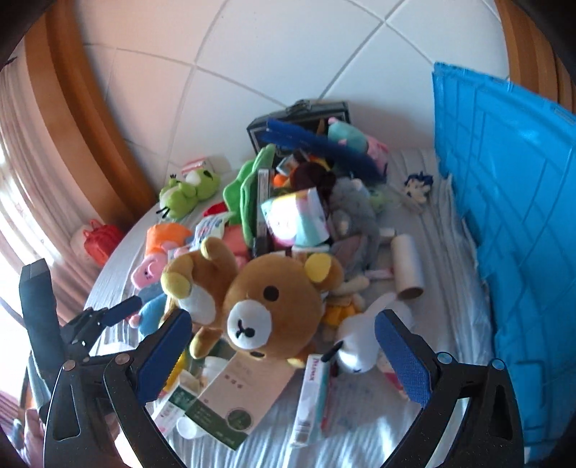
Q1. I'd like the distance from the camera to point x=323, y=112.
A1. 48.4 centimeters

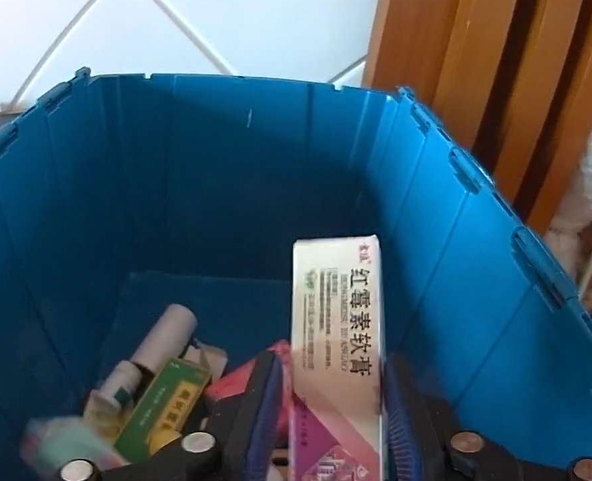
Q2. I'd like the distance from the camera to point x=506, y=349.
A2. 21.8 centimeters

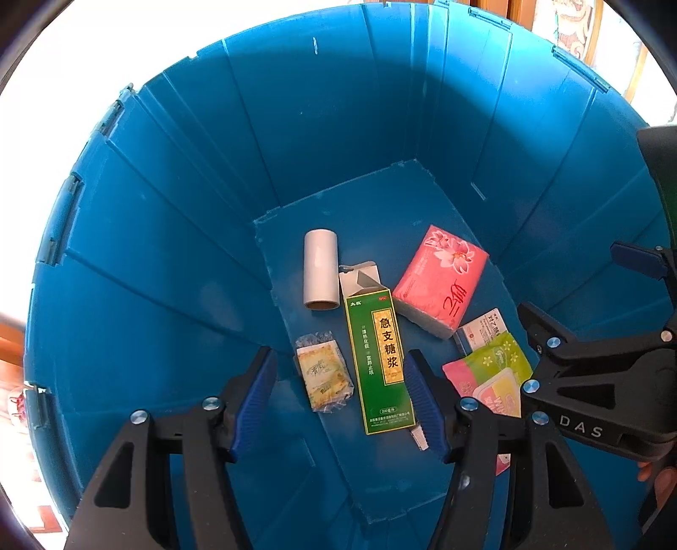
Q3. I'd like the distance from the camera to point x=544, y=193.
A3. 20.6 centimeters

